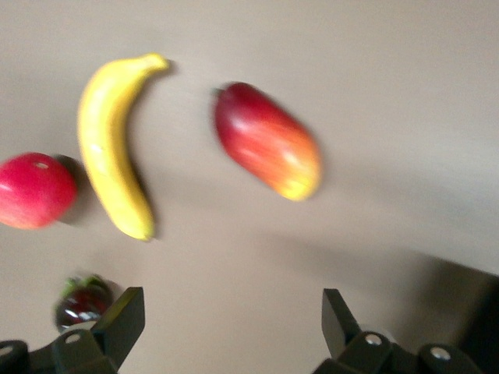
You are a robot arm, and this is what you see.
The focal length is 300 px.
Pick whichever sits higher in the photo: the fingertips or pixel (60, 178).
pixel (60, 178)
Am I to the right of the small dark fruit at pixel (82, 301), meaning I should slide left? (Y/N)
Y
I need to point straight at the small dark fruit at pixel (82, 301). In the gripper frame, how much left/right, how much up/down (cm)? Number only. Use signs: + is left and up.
[17.5, -7.3]
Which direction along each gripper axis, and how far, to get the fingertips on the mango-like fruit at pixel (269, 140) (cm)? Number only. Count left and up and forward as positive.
[-2.5, 9.6, 9.6]
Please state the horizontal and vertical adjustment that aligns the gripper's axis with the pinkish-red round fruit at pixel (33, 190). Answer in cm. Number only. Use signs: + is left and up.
[20.2, 5.1]
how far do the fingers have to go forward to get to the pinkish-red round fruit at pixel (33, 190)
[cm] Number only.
13.0
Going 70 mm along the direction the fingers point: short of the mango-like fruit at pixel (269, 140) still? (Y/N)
Y
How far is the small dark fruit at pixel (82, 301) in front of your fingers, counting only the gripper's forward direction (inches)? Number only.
6.1
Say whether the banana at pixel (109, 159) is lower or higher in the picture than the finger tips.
higher
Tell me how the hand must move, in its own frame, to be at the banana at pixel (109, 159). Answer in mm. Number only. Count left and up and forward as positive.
[132, 81, 143]
